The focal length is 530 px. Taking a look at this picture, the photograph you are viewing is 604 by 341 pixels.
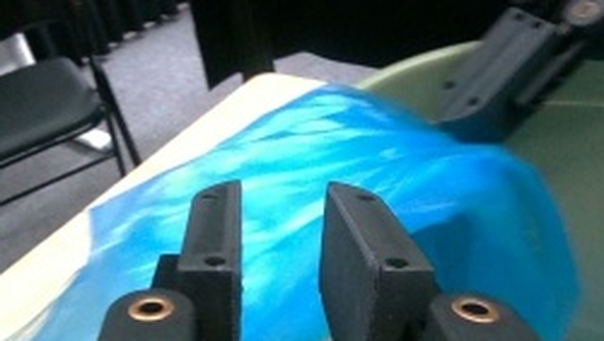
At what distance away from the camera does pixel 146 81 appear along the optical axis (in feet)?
6.882

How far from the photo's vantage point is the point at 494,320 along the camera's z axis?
0.230 ft

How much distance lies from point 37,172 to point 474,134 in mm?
1696

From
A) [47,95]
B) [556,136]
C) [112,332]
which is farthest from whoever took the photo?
[47,95]

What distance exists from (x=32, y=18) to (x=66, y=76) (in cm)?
27.6

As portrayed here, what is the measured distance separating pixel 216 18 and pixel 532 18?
144.6cm

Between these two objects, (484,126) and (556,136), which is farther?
(556,136)

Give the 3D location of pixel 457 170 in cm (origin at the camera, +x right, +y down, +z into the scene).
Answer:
(4.0, 0.0, 14.4)

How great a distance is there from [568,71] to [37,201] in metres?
1.630

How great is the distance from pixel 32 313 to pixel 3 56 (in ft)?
5.155

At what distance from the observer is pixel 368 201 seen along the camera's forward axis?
0.324 feet

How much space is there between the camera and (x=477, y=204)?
140mm

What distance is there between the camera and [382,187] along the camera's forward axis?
14.2 centimetres

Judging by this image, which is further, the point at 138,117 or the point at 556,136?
the point at 138,117

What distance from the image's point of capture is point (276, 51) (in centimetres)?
156.4

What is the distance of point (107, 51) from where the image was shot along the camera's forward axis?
7.752 ft

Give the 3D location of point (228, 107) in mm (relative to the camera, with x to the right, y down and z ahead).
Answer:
(-91, -75, 636)

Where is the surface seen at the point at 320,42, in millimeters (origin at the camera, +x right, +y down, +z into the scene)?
(42, -342, 1460)

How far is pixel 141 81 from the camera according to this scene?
2.101 m

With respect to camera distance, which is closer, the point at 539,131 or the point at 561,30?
the point at 561,30

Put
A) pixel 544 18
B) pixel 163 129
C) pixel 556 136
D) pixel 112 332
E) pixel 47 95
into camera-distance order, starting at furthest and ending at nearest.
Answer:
pixel 163 129, pixel 47 95, pixel 556 136, pixel 544 18, pixel 112 332

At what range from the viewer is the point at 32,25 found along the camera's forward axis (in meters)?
0.915

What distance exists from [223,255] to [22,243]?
152.5 centimetres
